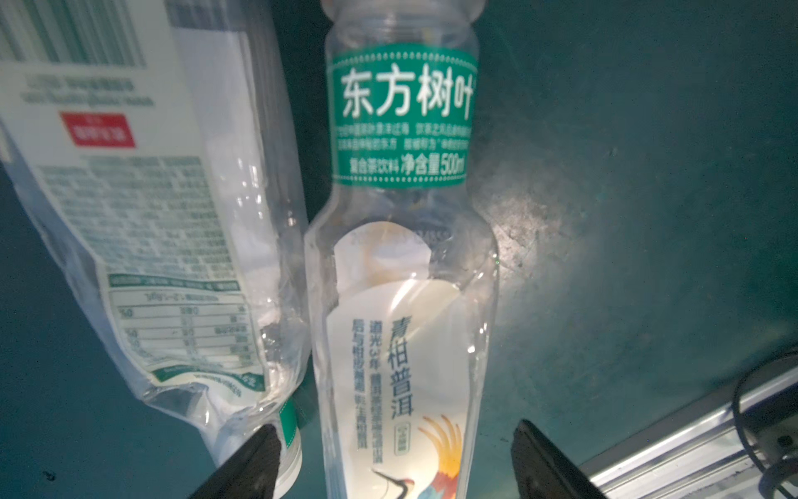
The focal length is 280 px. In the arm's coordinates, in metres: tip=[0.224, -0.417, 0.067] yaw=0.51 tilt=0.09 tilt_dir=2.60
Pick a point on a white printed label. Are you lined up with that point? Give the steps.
White printed label: pixel (142, 216)
Spot straight below the gripper: (396, 328)
Offset right in the picture ≈ -0.062 m
Offset up in the picture ≈ 0.068 m
Picture right, in the arm's axes = (cos(yaw), sin(yaw)) = (cos(0.51), sin(0.51)) = (0.873, 0.488)
Picture up, in the arm's axes = (-sin(yaw), cos(yaw)) = (-0.488, 0.873)
Move = offset right · picture right + offset up · picture up = -0.062 · (0.873, 0.488) + 0.068 · (-0.488, 0.873) = (-0.087, 0.029) m
Goal = tip + move = (0.224, -0.417) + (-0.087, 0.029) = (0.137, -0.388) m
Length of the move = √((-0.087)² + 0.029²) = 0.092 m
Lined up (within 0.02 m)? 0.092 ≥ 0.02, so no
